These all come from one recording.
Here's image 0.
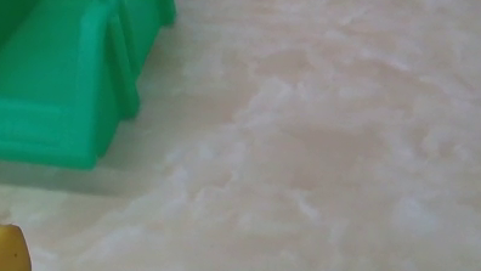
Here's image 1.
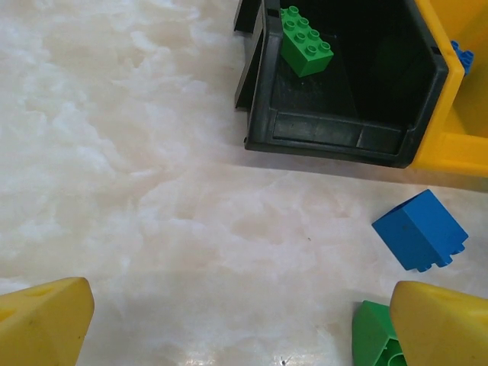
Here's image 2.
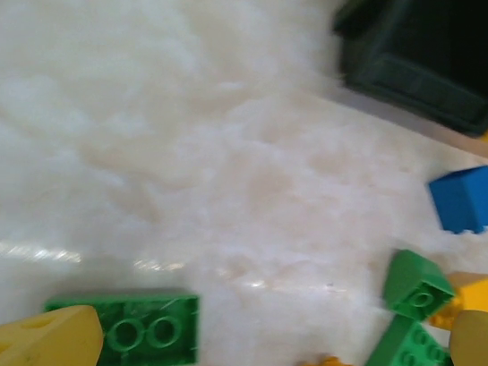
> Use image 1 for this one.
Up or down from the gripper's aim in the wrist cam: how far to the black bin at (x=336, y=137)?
1.5 cm up
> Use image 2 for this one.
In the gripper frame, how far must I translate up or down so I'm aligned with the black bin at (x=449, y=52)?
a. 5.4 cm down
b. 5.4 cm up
b
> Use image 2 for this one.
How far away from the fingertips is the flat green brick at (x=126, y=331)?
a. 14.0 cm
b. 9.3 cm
b
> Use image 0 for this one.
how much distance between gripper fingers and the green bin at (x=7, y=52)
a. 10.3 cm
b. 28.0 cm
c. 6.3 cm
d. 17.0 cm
b
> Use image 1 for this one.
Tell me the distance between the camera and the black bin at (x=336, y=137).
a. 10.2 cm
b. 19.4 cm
b
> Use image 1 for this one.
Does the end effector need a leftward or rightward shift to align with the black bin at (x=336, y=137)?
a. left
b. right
b
